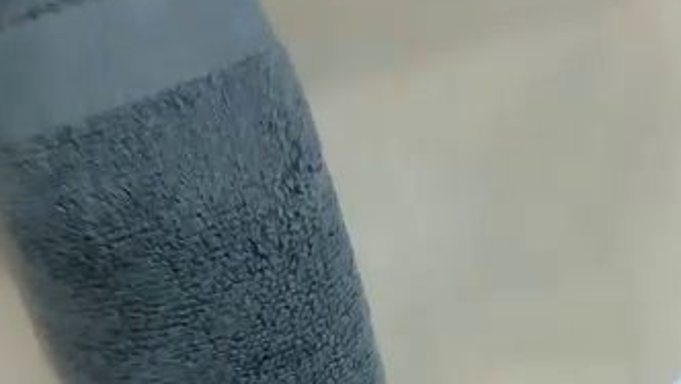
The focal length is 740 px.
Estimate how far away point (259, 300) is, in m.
0.159
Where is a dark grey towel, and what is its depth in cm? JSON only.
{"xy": [161, 187], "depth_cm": 14.8}
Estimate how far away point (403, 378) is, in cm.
27.9
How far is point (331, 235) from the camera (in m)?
0.168
